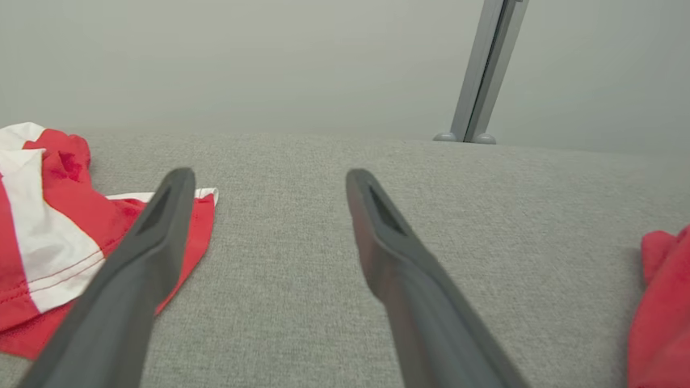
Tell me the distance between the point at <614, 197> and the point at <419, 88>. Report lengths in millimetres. 386 mm
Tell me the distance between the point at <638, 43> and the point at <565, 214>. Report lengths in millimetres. 514 mm
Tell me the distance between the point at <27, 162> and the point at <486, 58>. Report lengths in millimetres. 655 mm
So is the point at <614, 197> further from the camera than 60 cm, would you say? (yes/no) no
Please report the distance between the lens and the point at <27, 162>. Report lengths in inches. 9.6 in
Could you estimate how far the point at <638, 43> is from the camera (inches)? 26.1 in
